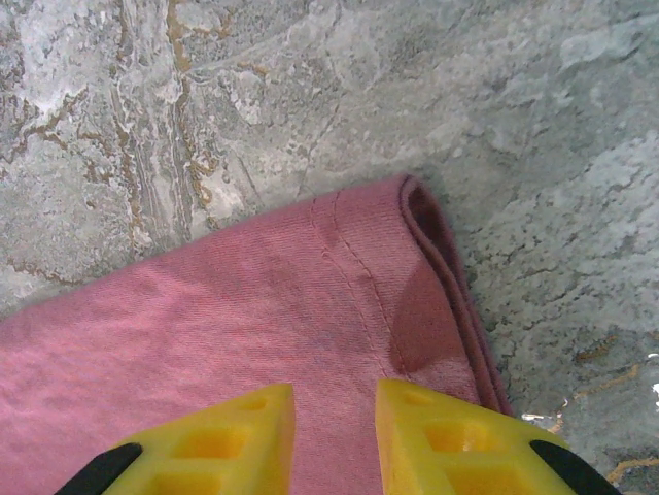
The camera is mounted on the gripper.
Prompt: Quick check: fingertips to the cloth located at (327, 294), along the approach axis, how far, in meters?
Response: roughly 0.012 m

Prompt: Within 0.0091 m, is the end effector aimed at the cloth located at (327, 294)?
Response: nope

